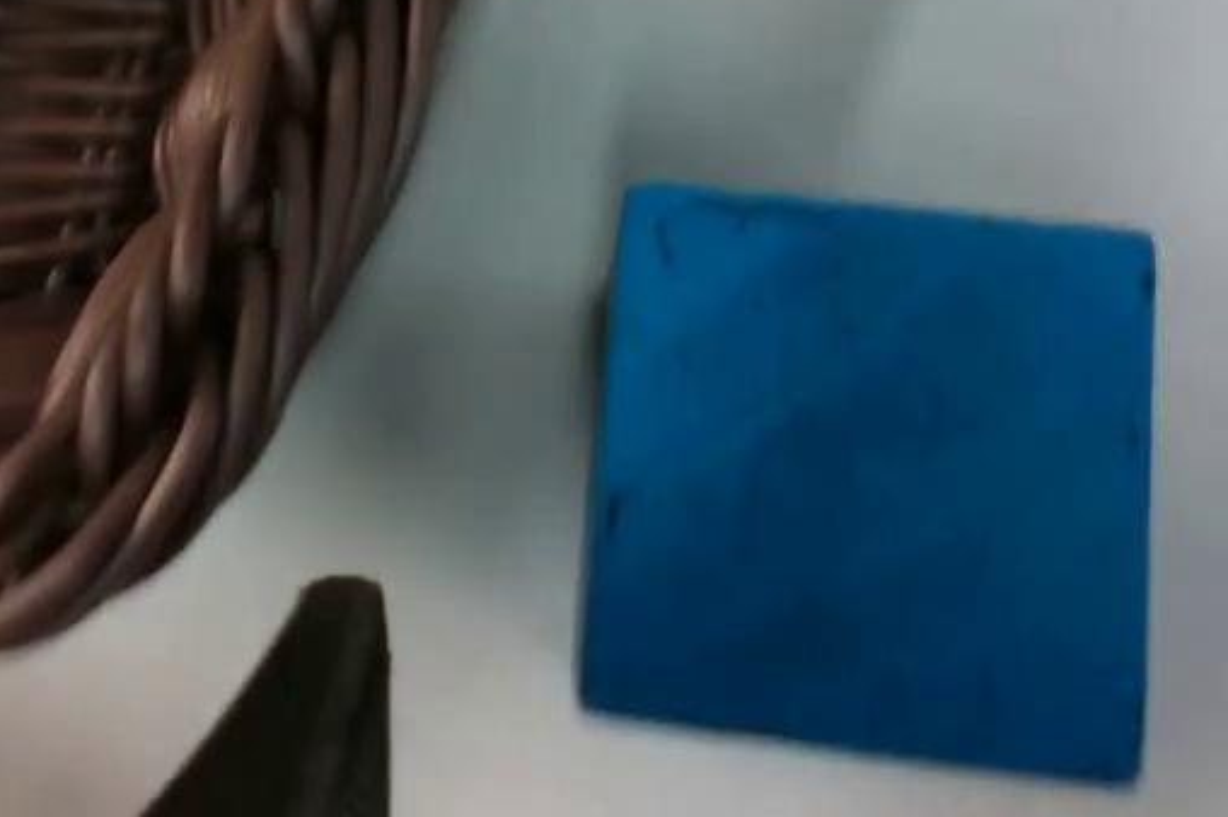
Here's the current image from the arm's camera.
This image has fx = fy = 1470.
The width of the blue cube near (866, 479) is 5 cm.
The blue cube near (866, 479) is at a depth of 13 cm.
